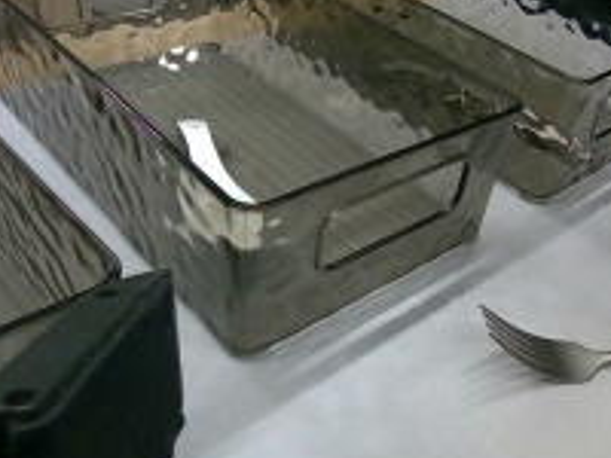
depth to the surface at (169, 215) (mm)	263
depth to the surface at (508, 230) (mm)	344
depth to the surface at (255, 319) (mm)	253
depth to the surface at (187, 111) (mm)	412
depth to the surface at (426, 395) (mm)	256
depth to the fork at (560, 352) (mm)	267
